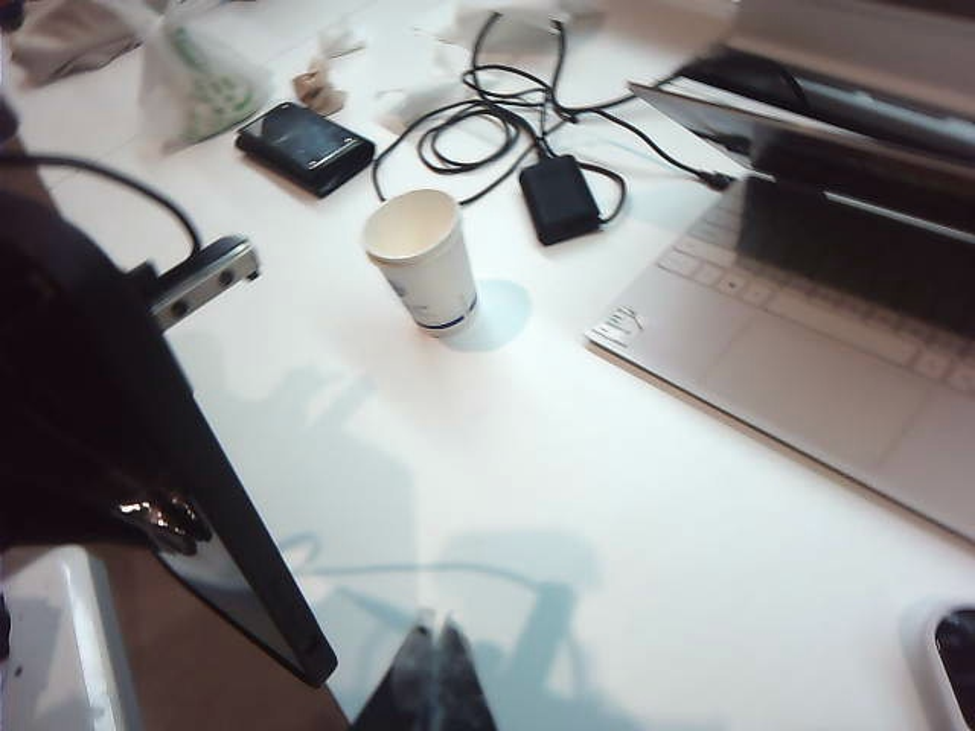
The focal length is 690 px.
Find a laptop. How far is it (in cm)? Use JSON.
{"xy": [811, 308], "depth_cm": 46.1}
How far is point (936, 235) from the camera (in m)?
0.473
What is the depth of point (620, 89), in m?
0.699
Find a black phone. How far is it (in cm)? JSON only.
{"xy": [302, 145], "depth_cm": 73.9}
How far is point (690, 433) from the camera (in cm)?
43.2
